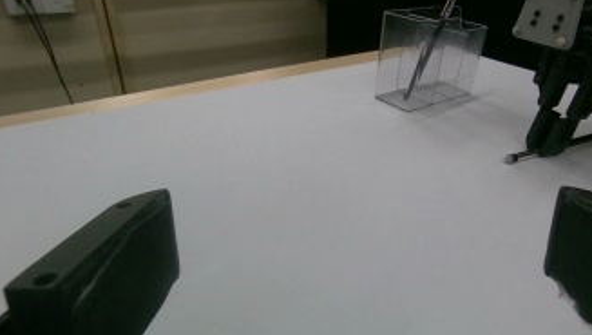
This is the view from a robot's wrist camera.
Q: Can you tell how far pixel (129, 51) is from the camera (feet)? Format: JSON
A: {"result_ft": 4.7}
Q: Give me the range from the camera to pixel (442, 252). Measure in feet. Format: JSON
A: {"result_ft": 0.8}
Q: Looking at this photo, would you say pixel (259, 17) is nearer to the camera than pixel (133, 281)? Format: JSON
A: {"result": false}
Q: depth of pixel (60, 102)
Measure in feet. Format: JSON
A: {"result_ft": 4.4}
Q: Length of the straight line joining pixel (133, 281) and pixel (245, 221) (feet)? Format: JSON
A: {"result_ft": 0.6}
Q: How far away does pixel (178, 35) sit from the point where this was shot (feet)? Format: JSON
A: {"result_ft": 4.9}
Q: Is pixel (245, 221) more distant from the camera than 2 feet? Format: JSON
A: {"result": false}
